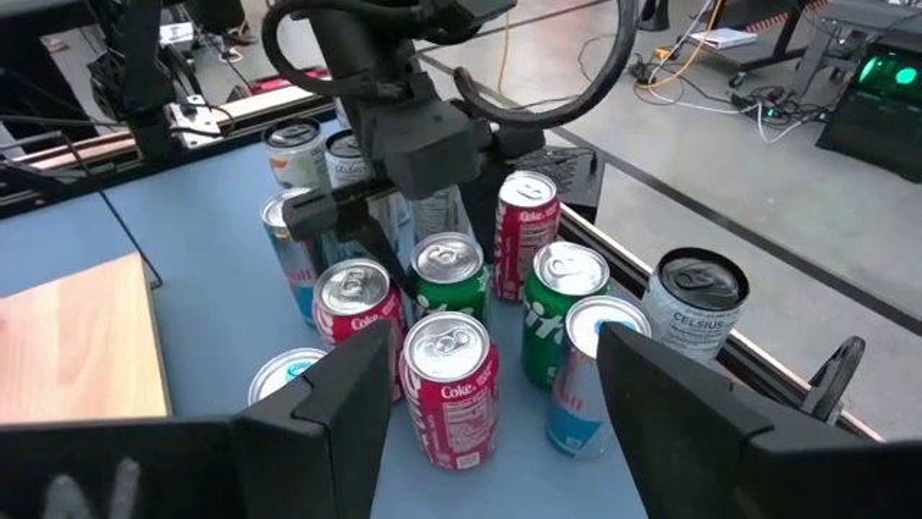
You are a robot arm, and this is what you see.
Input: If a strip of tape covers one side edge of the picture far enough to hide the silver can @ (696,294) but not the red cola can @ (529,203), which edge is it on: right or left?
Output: right
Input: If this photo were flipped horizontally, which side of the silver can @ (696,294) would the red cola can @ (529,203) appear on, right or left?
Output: right
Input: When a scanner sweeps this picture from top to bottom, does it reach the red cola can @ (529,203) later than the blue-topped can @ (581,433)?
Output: no
